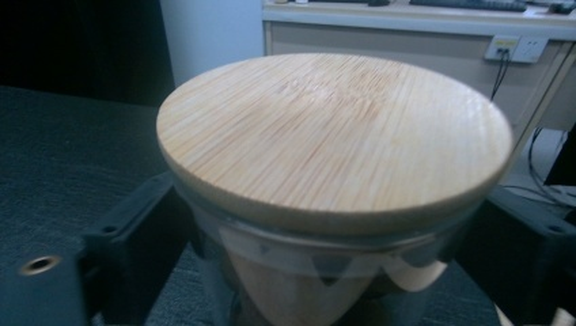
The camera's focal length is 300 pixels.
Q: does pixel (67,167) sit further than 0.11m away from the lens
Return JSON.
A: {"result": true}
